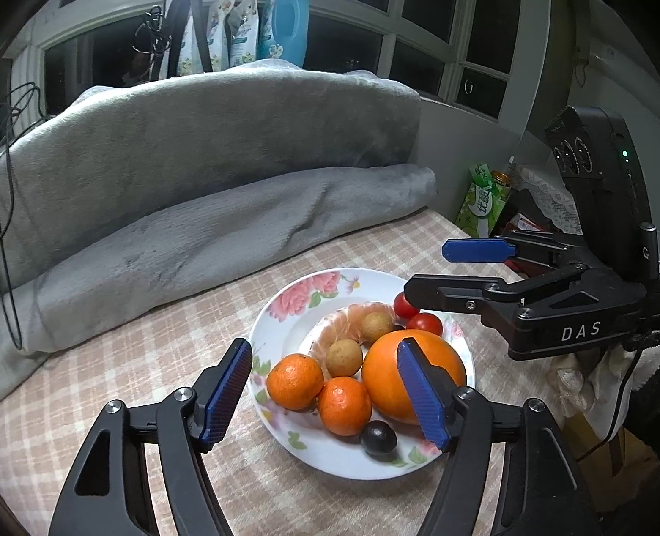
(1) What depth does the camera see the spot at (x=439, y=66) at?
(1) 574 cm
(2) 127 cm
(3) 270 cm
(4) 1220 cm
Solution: (2) 127 cm
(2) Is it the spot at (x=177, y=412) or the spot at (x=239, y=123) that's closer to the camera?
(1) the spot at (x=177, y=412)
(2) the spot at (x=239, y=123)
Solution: (1) the spot at (x=177, y=412)
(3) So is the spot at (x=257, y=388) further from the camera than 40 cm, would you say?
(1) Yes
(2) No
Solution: (2) No
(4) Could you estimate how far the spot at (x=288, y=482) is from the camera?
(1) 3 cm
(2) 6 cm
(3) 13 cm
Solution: (3) 13 cm
